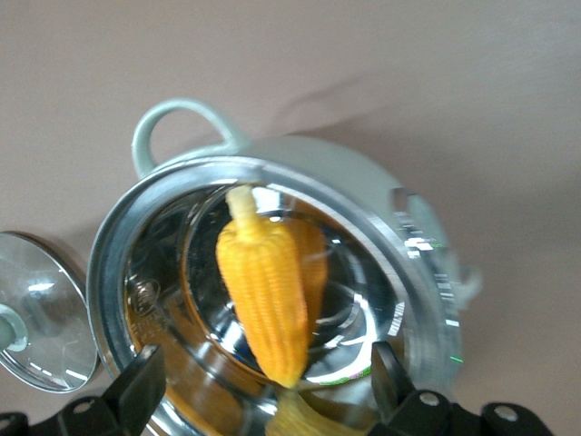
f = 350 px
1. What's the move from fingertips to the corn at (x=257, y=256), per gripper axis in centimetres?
left by 1.1 cm, then up by 2.9 cm, then forward by 6.2 cm
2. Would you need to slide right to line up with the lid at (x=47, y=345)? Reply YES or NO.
NO
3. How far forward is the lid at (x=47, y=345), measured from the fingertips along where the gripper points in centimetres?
approx. 26.9 cm
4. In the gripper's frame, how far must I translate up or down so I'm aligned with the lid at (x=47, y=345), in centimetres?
down by 13.3 cm
